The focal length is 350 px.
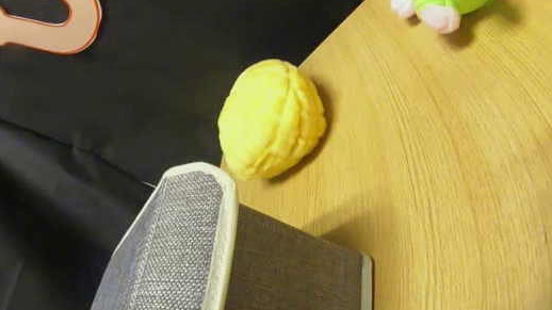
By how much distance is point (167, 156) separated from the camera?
0.943 meters

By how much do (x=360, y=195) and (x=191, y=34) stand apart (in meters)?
0.498

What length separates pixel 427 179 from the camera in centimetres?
26.6

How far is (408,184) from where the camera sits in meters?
0.282

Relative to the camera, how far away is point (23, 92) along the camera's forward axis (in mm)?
761

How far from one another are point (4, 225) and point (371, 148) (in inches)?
32.84

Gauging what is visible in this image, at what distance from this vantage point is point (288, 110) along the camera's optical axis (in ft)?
1.289

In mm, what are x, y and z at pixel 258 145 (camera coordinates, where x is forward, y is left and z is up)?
(404, 20, 12)

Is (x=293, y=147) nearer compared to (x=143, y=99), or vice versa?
(x=293, y=147)

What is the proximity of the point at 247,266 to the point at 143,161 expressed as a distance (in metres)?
0.850

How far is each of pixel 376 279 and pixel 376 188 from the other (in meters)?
0.096

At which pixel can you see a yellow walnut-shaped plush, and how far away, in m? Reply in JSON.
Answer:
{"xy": [271, 118], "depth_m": 0.395}

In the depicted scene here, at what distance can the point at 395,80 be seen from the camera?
0.353m

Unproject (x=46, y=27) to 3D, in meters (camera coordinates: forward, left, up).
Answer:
(0.608, 0.458, 0.357)

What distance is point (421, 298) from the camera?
209 millimetres

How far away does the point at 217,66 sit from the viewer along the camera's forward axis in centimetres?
70.2

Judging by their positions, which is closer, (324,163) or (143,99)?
(324,163)

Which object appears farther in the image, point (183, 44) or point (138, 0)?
point (183, 44)

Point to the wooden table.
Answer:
(466,175)
